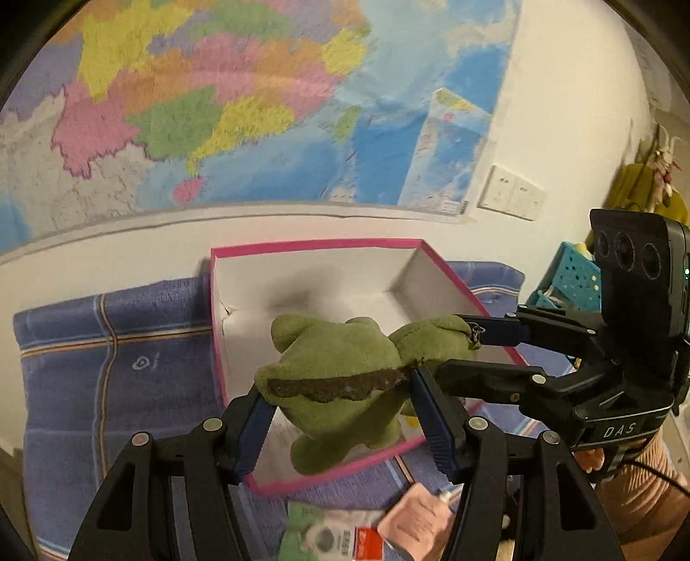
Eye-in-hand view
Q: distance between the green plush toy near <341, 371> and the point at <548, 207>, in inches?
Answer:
28.1 in.
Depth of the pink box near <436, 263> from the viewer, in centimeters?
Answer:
35.9 cm.
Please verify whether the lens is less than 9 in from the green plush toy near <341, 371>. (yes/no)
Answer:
Yes.
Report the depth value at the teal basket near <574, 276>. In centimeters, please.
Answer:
65.8 cm.
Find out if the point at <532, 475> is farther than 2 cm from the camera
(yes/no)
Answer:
Yes.
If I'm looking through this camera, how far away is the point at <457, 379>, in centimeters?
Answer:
10.9 cm.
